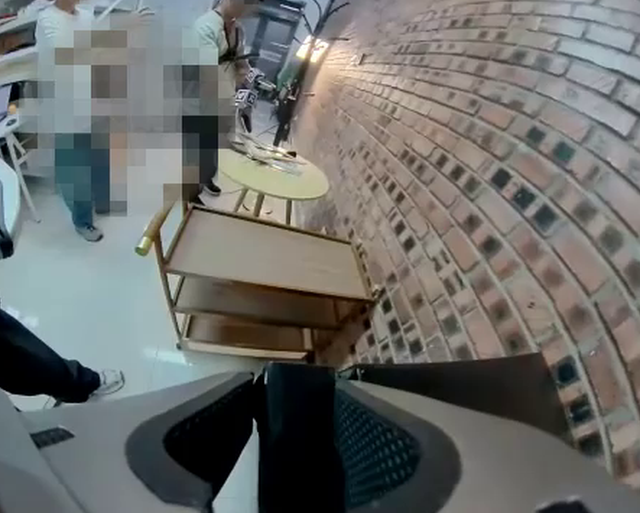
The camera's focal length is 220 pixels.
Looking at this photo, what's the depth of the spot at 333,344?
From the viewpoint of this photo, the spot at 333,344 is 96.3 centimetres away.

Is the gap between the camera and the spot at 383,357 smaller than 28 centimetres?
No

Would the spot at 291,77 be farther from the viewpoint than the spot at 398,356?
Yes

